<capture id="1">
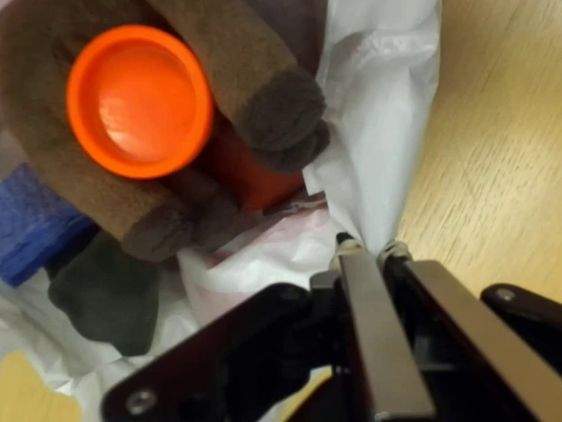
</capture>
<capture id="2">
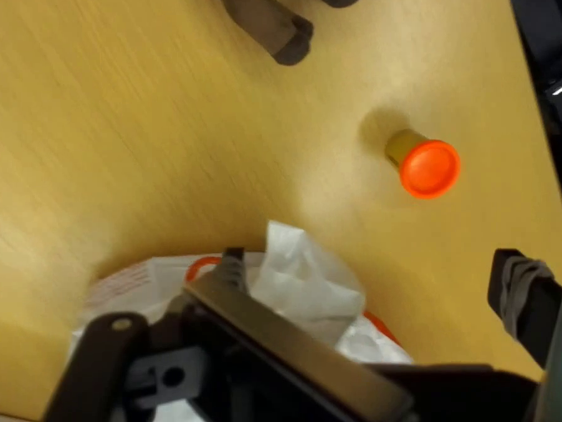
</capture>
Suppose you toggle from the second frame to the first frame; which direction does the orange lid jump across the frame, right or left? left
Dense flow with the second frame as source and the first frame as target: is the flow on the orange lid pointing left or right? left
